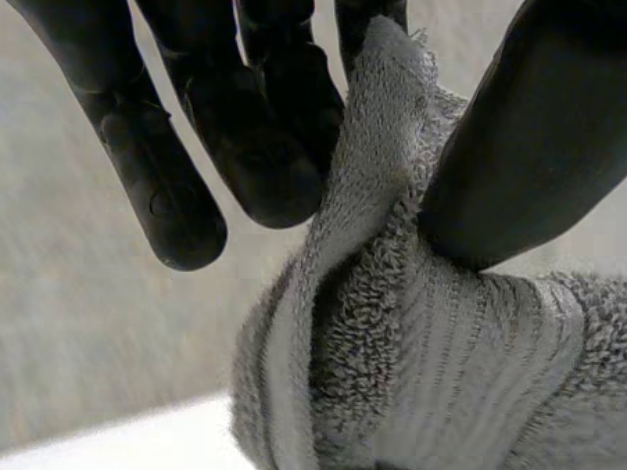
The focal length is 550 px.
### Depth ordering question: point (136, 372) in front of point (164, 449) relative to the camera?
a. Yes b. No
b

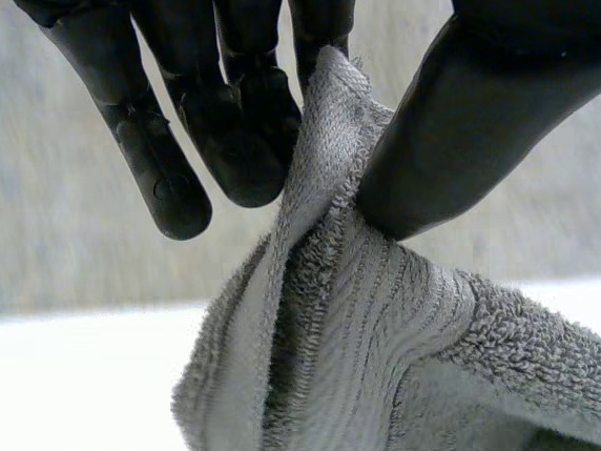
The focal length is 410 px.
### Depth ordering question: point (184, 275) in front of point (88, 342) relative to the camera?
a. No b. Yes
a

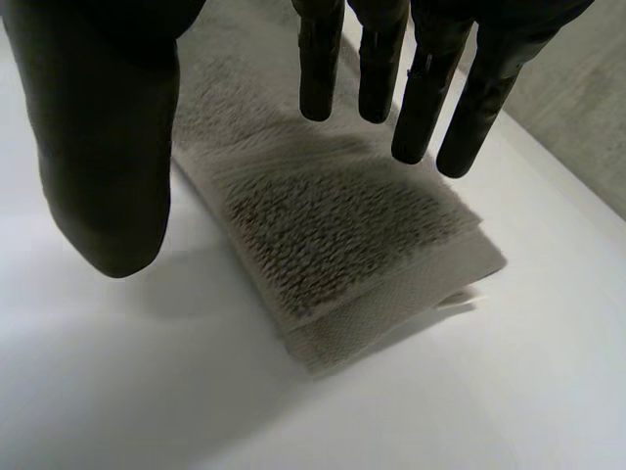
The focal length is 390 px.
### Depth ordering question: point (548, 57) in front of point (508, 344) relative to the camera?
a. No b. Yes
a

